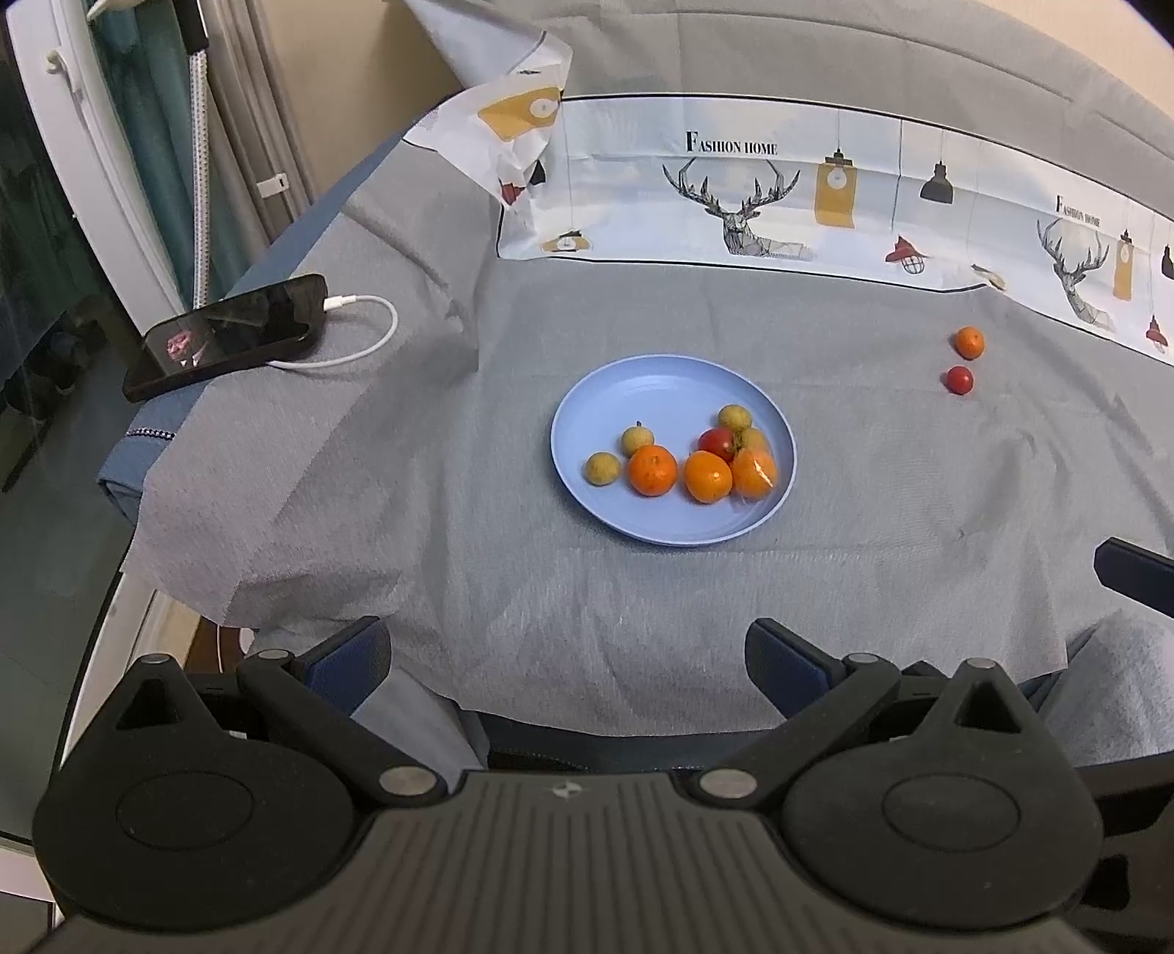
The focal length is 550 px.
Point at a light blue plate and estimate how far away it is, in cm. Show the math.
Position in the image: (674, 395)
Edges: (552, 450), (795, 450)
Apparent span = 795 - 552 = 243 px
Actual span: about 19.6 cm
Depth = focal length * actual span / apparent span = 550 * 19.6 / 243 = 44.4 cm
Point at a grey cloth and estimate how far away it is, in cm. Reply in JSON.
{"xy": [939, 528], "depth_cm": 38.0}
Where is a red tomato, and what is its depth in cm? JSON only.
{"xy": [719, 439], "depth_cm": 41.5}
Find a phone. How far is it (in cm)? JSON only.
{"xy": [275, 323], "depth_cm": 30.9}
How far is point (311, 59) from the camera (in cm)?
67.7
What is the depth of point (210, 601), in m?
0.241
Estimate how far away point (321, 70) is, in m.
0.700
